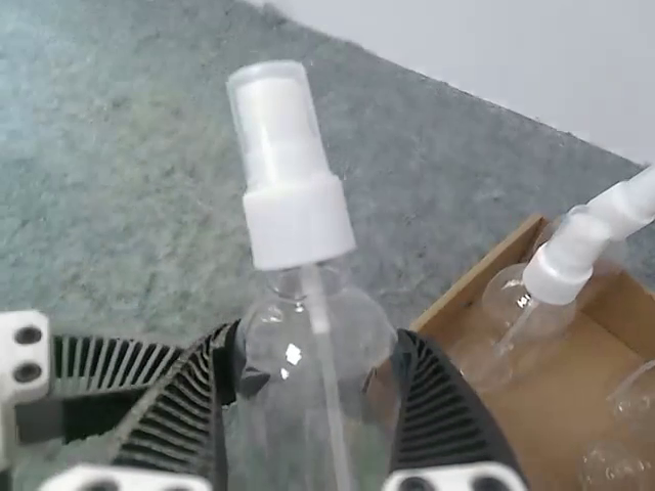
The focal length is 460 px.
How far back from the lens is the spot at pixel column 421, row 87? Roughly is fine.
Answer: 46 centimeters
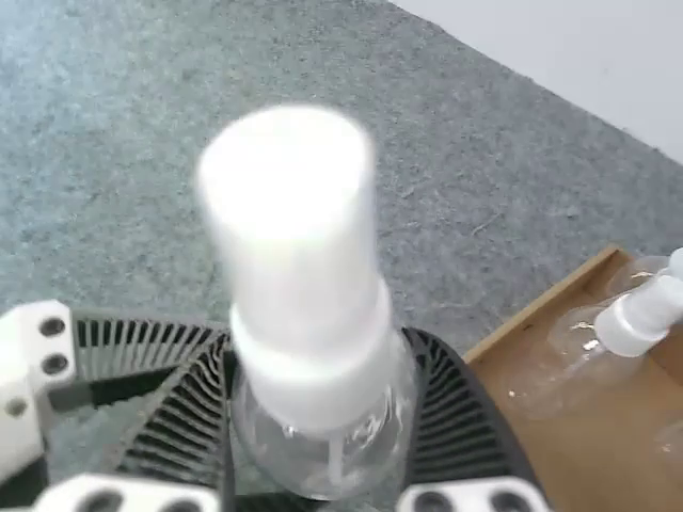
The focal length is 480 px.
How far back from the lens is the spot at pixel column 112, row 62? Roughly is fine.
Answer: 43 centimeters
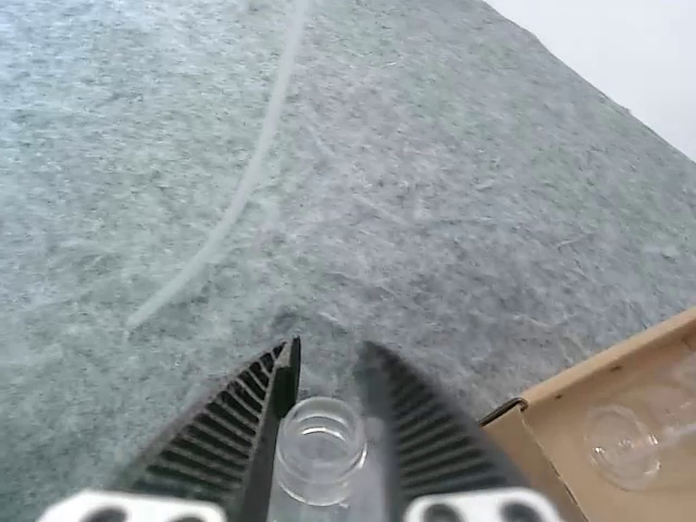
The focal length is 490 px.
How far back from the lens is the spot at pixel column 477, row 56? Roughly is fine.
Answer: 41 centimeters
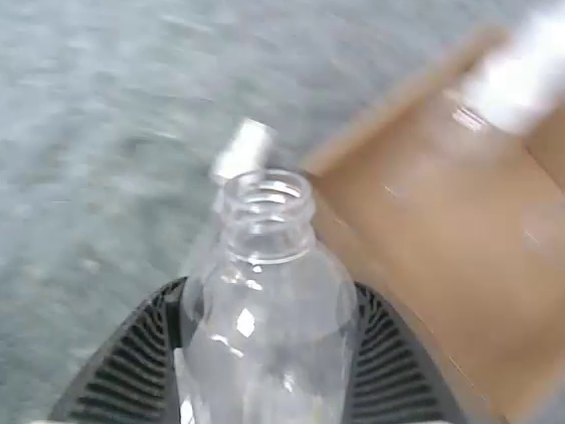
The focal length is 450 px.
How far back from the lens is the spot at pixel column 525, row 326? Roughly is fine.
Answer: 26 centimeters
